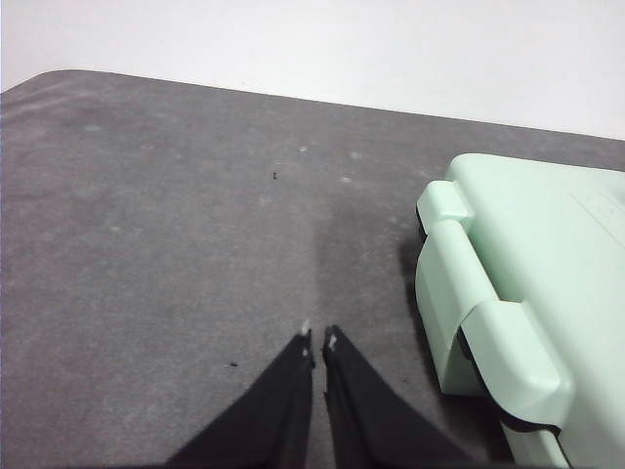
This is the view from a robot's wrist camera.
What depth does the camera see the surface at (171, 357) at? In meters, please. 0.254
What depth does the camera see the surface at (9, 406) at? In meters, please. 0.217
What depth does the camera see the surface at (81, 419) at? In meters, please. 0.217
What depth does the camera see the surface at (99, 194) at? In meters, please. 0.383
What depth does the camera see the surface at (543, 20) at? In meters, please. 0.628
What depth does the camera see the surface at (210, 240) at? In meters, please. 0.350
